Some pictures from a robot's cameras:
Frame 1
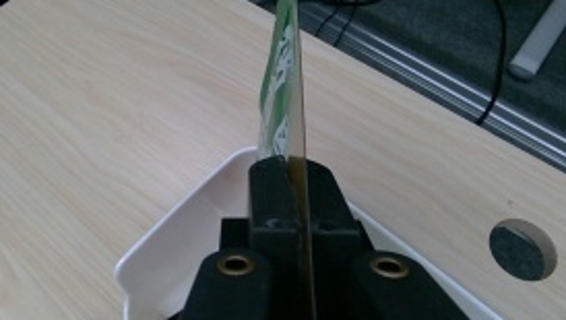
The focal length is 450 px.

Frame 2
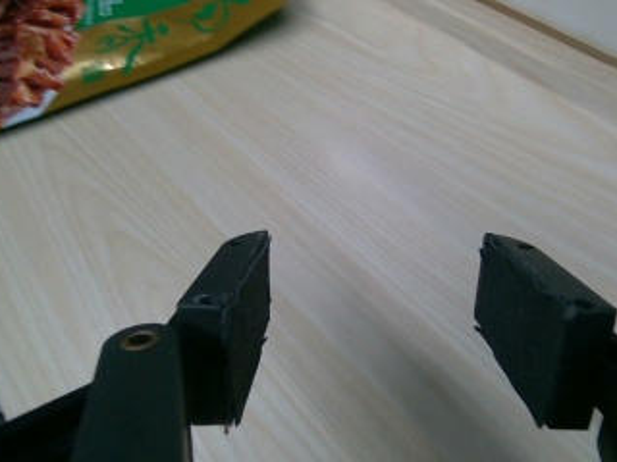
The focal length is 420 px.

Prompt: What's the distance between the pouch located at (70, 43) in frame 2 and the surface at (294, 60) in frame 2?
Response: approximately 14.2 centimetres

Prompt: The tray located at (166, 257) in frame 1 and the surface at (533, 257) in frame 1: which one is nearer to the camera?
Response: the tray located at (166, 257) in frame 1

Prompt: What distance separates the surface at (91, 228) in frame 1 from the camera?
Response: approximately 34.8 centimetres

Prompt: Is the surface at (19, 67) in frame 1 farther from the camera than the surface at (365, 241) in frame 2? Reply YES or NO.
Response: YES

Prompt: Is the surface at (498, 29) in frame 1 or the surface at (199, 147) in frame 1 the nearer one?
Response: the surface at (199, 147) in frame 1

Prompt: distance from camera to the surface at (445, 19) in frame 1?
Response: approximately 145.3 centimetres

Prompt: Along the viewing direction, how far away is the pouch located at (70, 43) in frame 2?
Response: approximately 26.2 centimetres

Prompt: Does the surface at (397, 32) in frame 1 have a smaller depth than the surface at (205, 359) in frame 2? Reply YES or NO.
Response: NO

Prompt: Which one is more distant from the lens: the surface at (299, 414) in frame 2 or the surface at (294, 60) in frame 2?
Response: the surface at (294, 60) in frame 2

